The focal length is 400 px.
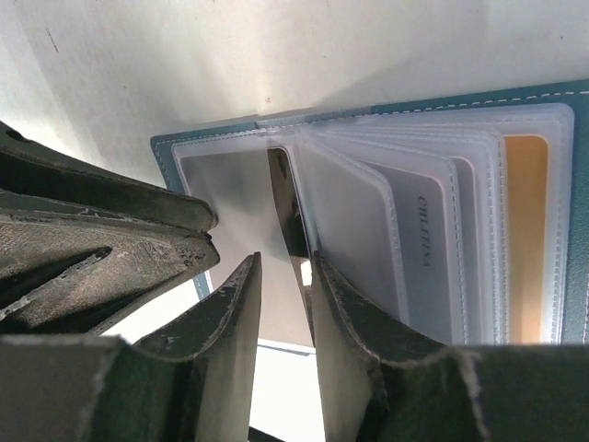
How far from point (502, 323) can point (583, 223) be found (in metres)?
0.036

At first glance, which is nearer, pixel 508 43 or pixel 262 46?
pixel 508 43

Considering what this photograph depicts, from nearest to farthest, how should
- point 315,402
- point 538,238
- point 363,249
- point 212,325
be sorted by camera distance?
point 212,325
point 538,238
point 363,249
point 315,402

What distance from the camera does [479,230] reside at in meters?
0.108

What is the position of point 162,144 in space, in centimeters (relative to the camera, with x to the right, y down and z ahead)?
(-5.8, -3.4, 17.3)

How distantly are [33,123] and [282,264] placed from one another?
0.545 ft

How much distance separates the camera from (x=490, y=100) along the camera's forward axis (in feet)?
0.339

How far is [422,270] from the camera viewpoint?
0.117 metres

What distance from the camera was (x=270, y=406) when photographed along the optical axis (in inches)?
9.09

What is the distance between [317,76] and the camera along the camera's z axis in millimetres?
124

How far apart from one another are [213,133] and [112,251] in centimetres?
5.8

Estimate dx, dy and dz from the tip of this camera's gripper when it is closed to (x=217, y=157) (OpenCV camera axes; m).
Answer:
(-0.028, -0.043, 0.009)

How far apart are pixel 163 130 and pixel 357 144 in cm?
9.3

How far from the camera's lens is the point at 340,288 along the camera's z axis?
108 mm

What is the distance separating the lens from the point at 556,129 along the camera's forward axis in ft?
0.314

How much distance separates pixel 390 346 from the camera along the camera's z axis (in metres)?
0.071

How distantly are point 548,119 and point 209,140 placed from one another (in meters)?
0.114

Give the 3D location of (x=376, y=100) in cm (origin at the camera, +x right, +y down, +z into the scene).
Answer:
(2.4, -3.6, 11.8)

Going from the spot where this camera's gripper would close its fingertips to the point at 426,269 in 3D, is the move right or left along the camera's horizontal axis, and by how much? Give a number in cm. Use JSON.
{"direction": "right", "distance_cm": 4.1}

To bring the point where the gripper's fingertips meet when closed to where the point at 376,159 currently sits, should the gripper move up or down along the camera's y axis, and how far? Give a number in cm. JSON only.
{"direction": "up", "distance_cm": 3.4}

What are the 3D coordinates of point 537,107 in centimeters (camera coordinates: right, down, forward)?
(5.9, -2.8, 9.6)

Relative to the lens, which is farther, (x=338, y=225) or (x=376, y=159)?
(x=338, y=225)

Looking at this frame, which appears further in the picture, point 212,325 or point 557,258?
point 557,258

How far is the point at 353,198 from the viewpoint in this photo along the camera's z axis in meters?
0.123

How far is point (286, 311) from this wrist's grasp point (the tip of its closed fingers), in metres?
0.039

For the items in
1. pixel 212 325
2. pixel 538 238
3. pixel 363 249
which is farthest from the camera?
pixel 363 249

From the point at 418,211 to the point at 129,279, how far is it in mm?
98
